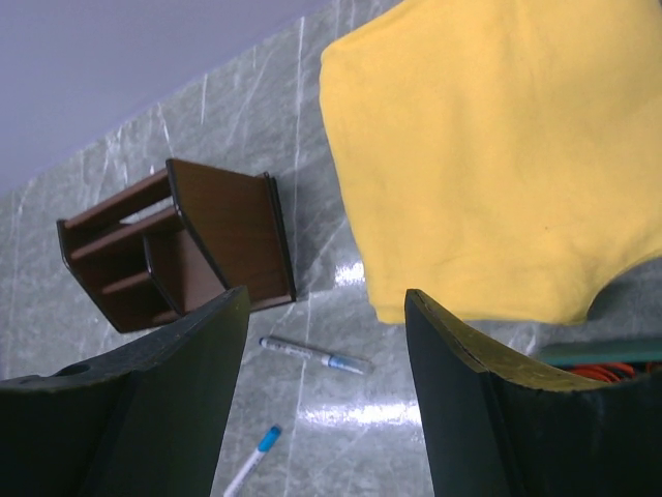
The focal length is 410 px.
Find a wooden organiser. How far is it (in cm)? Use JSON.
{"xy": [150, 269], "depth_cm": 38.7}
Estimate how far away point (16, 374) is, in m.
0.744
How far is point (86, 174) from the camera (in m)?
0.638
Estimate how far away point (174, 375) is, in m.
0.084
